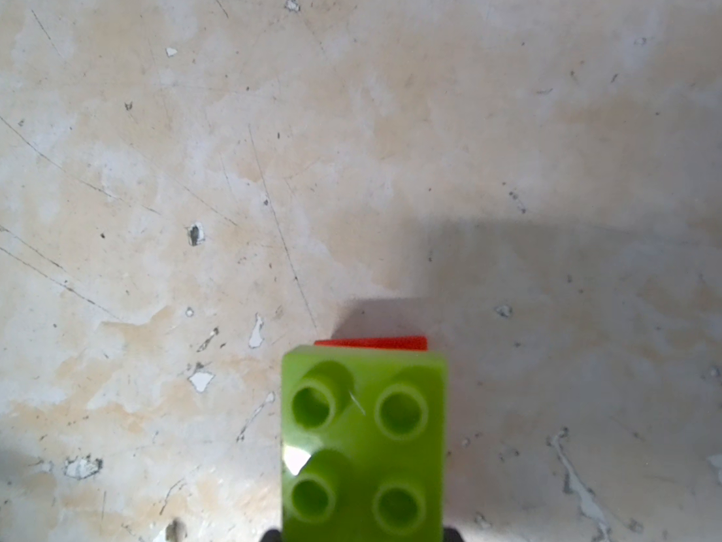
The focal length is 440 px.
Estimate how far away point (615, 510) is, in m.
0.123
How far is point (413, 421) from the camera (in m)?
0.078
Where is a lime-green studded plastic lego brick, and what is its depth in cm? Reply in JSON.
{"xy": [361, 399], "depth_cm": 7.9}
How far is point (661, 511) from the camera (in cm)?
12.1
